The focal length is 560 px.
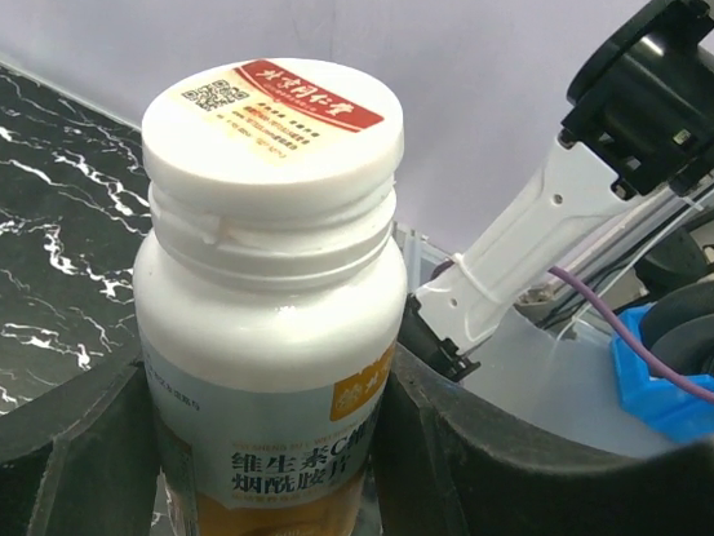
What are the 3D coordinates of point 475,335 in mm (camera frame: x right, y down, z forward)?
(91, 53, 456)

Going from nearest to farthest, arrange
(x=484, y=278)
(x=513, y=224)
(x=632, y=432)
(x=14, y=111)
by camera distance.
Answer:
(x=513, y=224)
(x=484, y=278)
(x=14, y=111)
(x=632, y=432)

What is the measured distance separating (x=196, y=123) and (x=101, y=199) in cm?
56.8

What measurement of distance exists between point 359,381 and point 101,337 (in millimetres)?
450

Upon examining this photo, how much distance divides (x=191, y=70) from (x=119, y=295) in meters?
0.323

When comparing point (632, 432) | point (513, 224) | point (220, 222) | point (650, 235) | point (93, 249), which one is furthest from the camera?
point (632, 432)

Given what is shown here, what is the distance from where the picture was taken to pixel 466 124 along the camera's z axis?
71.0cm

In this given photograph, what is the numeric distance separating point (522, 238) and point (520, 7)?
339mm

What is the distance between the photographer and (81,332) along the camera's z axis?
0.471 meters

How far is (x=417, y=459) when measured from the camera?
95 millimetres

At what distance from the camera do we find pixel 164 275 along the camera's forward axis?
0.086 m

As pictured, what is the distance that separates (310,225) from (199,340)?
26mm

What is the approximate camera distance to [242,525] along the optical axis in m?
0.109

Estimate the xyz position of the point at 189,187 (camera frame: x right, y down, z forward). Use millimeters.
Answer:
(-22, -11, 72)

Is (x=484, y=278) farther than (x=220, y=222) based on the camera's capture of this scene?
Yes

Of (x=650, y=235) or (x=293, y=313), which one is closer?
(x=293, y=313)

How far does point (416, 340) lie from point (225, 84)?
41.3cm

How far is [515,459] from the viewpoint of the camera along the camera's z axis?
0.067 m

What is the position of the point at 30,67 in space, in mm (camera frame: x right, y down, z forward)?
(-419, -259, 663)

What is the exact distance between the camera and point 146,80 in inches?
27.37

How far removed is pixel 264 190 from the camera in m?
0.070

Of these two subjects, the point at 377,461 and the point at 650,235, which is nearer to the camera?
the point at 377,461

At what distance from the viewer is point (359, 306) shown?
0.287ft
